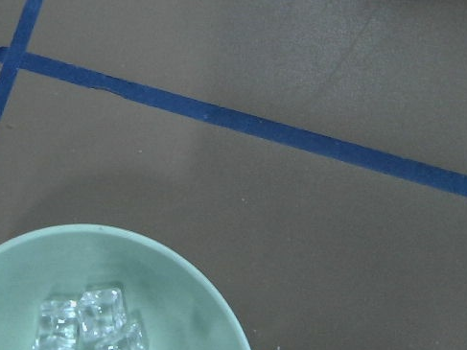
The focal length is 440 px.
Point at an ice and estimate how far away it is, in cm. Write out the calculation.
Location: (102, 313)
Edge pixels: (97, 289), (105, 334)
Apparent span = √((105 − 97)² + (334 − 289)²) = 46 px
Physical span ≈ 2.2 cm
Distance = focal length × physical span / apparent span = 440 × 2.2 / 46 = 21.0 cm
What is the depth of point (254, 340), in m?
0.21
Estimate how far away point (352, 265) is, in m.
0.21
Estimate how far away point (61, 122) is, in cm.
23.7
